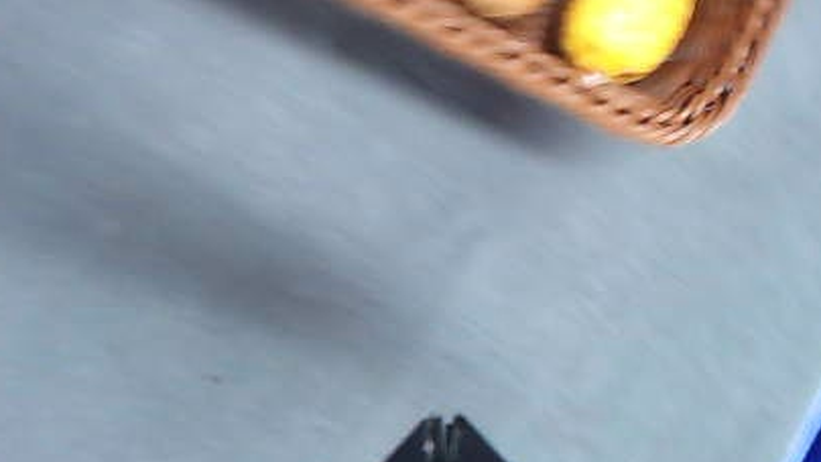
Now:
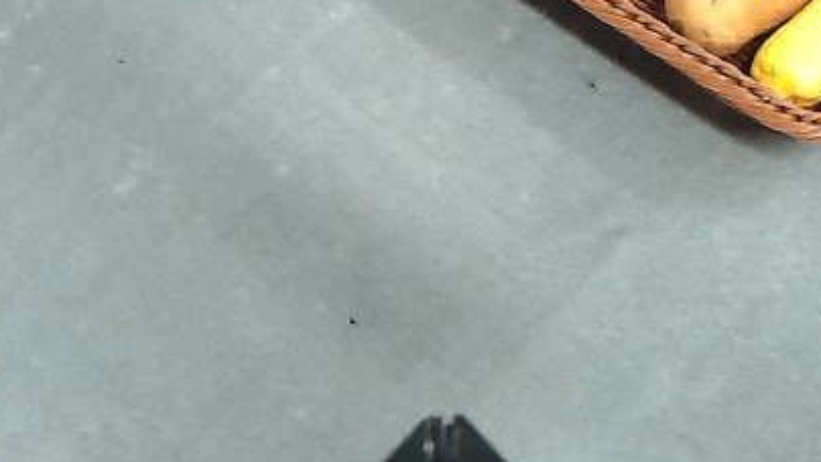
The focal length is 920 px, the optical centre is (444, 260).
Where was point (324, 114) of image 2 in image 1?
[140, 160]
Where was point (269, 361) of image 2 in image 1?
[128, 442]
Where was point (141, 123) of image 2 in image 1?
out of view
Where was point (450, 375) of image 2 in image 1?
[325, 420]
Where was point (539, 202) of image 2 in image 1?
[387, 218]
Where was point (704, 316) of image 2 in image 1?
[572, 309]
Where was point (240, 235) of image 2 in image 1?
[71, 308]
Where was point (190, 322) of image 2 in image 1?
[32, 416]
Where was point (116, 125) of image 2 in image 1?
out of view
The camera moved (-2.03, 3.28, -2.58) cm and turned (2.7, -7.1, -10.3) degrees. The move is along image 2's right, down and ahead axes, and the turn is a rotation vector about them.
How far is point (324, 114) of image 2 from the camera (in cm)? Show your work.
Match in image 1: (140, 160)
Lens distortion: small
With the camera's turn undone = (140, 160) rotated by (-2.7, 7.1, 10.3) degrees = (281, 165)
Shift in y = 165 - 114 = 51 px
Pixels from centre = 165 - 260 = -95 px
Depth = (focal length * move down - pixels from centre * move ahead) / shift = (920 * 3.28 - (-95) * (-2.58)) / 51 = (3017.6 - 245.1) / 51 = 2772.5 / 51 = 54.4 cm
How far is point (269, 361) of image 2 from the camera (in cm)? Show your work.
Match in image 1: (128, 442)
Lens distortion: small
With the camera's turn undone = (128, 442) rotated by (-2.7, 7.1, 10.3) degrees = (218, 432)
Shift in y = 432 - 361 = 71 px
Pixels from centre = 432 - 260 = 172 px
Depth = (focal length * move down - pixels from centre * move ahead) / shift = (920 * 3.28 - 172 * (-2.58)) / 71 = (3017.6 - (-443.76)) / 71 = 3461.36 / 71 = 48.8 cm
